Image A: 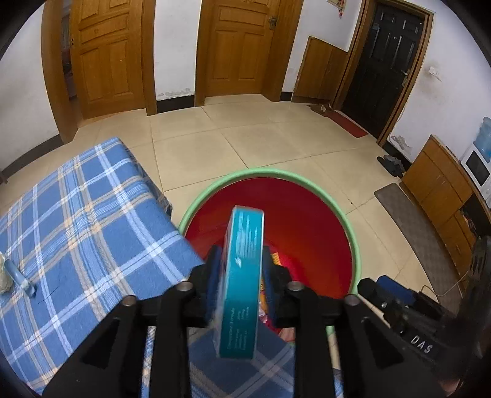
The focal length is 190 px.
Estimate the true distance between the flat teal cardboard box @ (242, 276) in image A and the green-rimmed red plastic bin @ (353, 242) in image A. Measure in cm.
19.5 centimetres
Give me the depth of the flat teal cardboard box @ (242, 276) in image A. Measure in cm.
9.3 centimetres
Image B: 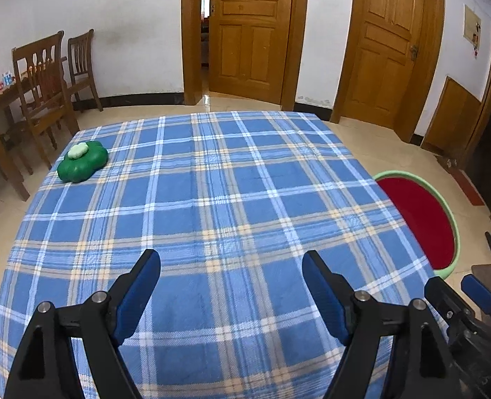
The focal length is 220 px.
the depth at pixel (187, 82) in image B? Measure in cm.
165.6 centimetres
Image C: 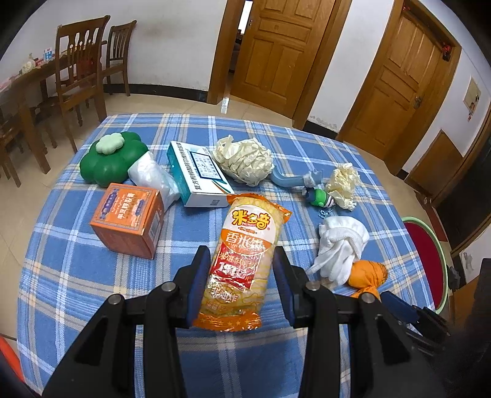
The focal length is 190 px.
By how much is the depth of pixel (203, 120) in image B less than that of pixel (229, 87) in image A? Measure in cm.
135.1 centimetres
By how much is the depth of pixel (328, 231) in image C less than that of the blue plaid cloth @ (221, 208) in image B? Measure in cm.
7.5 centimetres
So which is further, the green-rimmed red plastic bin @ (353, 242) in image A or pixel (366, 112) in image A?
pixel (366, 112) in image A
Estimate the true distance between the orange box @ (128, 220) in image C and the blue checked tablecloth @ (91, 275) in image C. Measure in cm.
7.4 centimetres
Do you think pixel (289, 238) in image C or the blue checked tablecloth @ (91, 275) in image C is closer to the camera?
the blue checked tablecloth @ (91, 275) in image C
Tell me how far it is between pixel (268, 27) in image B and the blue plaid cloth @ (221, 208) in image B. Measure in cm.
191.4 centimetres
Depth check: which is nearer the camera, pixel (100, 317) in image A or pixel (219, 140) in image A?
pixel (100, 317) in image A
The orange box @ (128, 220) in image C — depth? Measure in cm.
11.5 centimetres
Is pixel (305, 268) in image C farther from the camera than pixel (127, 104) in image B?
no
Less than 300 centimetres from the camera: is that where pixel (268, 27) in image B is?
yes
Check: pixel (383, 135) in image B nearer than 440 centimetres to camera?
yes
